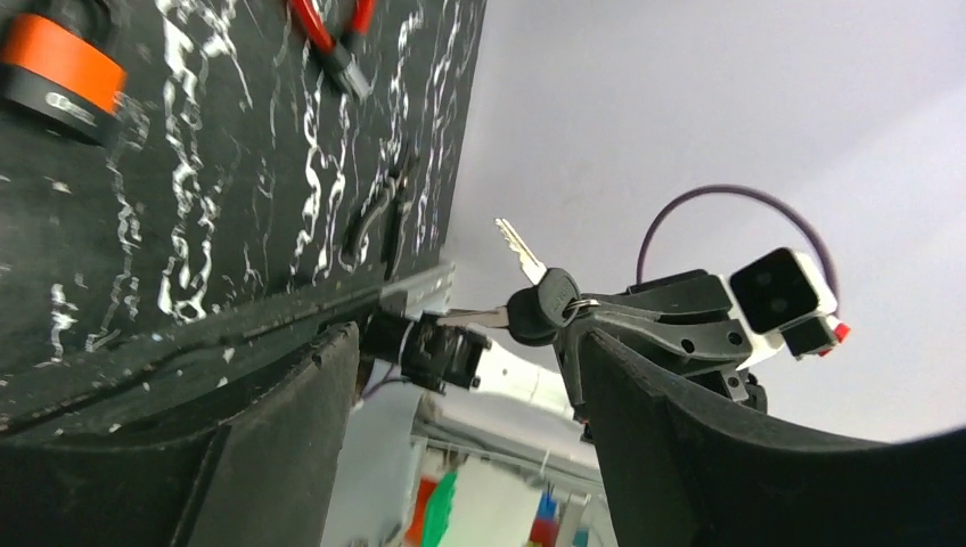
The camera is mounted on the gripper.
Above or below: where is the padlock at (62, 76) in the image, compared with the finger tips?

above

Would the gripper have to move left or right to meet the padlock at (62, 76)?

left

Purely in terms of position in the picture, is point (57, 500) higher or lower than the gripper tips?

lower

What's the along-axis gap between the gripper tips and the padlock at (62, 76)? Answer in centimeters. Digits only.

12.8

